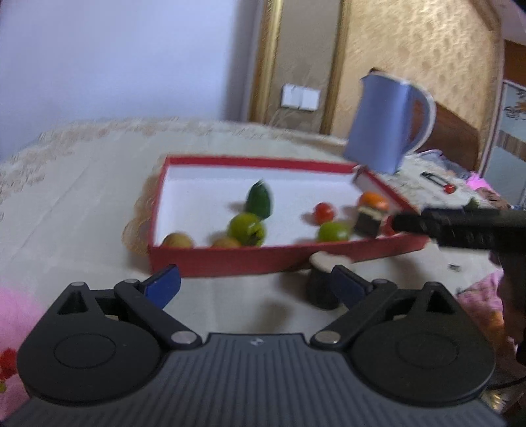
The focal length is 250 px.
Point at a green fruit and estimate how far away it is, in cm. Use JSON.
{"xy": [247, 229], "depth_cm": 19.7}
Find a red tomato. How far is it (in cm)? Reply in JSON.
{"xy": [324, 212], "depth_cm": 26.4}
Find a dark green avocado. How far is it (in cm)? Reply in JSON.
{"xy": [260, 199], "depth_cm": 25.4}
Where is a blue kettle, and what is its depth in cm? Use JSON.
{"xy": [388, 122], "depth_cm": 46.4}
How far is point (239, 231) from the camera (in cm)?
19.8
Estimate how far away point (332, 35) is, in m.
0.832
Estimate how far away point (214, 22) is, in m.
0.750
